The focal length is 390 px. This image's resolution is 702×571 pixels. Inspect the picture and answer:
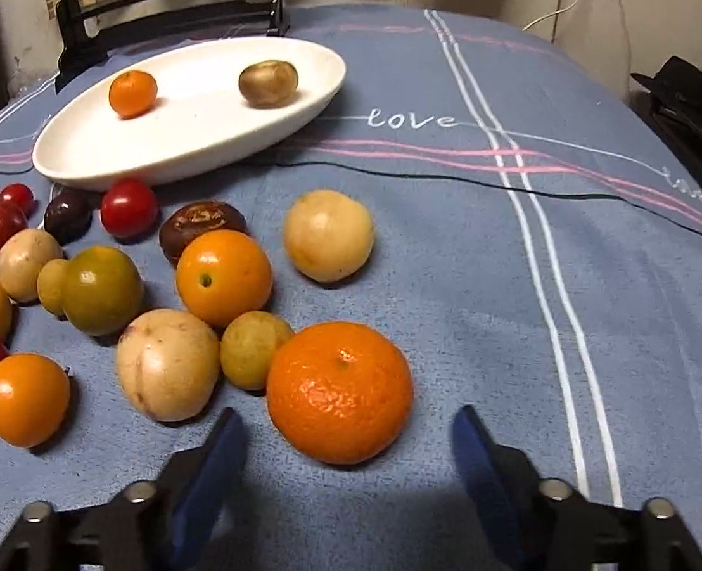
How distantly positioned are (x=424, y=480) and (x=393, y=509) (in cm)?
1.4

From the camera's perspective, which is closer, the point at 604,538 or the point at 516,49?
the point at 604,538

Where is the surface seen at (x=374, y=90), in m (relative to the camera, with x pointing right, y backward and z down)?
(0.019, -0.300, -0.164)

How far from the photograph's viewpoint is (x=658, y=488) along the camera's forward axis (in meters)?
0.101

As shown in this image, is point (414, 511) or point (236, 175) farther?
point (236, 175)

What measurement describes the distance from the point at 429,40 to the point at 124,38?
0.449 meters

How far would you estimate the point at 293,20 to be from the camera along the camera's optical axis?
0.506 m

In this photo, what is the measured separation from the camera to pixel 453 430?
0.109 m

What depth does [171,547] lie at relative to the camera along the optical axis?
0.057 metres

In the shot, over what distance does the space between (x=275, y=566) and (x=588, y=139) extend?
0.343m

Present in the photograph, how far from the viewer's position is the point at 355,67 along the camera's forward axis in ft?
1.118

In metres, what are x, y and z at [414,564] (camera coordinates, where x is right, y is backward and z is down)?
(0.020, -0.095, 0.084)

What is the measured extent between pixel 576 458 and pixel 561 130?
257 mm

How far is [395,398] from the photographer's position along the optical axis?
0.344 feet

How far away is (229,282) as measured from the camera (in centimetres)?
13.2

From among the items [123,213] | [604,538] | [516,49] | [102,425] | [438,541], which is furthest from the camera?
[516,49]

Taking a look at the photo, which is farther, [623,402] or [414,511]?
[623,402]

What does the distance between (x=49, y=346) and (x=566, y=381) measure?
0.756ft

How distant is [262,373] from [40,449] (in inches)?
4.07

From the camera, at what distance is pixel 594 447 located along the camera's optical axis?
116 millimetres

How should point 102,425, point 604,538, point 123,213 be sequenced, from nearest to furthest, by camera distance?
1. point 604,538
2. point 102,425
3. point 123,213

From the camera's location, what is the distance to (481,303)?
0.530ft

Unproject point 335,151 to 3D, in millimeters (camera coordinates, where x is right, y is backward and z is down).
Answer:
(-10, -236, -85)
